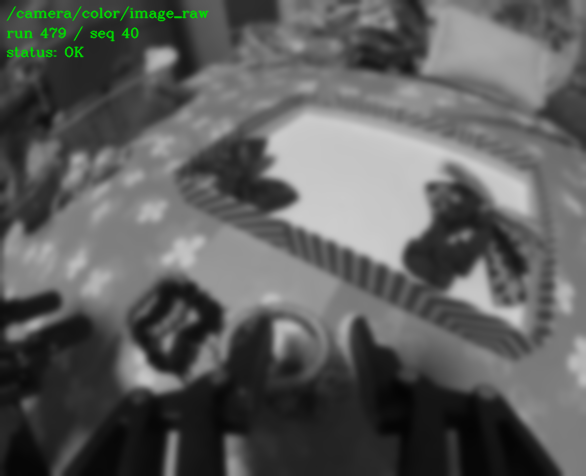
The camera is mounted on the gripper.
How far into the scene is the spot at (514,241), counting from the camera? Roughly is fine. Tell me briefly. Somewhere near 13 centimetres.
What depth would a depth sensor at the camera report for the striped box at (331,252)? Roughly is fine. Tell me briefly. 16 centimetres from the camera.
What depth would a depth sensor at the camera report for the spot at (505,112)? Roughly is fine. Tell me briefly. 37 centimetres from the camera.
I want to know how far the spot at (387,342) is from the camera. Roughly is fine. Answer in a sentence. That's 15 centimetres.
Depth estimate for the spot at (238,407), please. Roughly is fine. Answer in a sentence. The camera is 7 centimetres from the spot at (238,407).
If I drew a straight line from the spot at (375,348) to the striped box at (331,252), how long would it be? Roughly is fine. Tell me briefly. Estimated: 8 centimetres.
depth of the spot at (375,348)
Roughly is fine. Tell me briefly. Roughly 9 centimetres from the viewpoint.
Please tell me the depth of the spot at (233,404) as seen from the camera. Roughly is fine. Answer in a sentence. I'd estimate 7 centimetres.
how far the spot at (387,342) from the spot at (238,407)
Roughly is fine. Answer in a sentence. My estimate is 11 centimetres.
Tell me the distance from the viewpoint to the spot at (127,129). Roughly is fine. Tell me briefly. About 45 centimetres.
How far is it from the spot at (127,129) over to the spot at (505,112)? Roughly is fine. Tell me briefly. Around 77 centimetres.
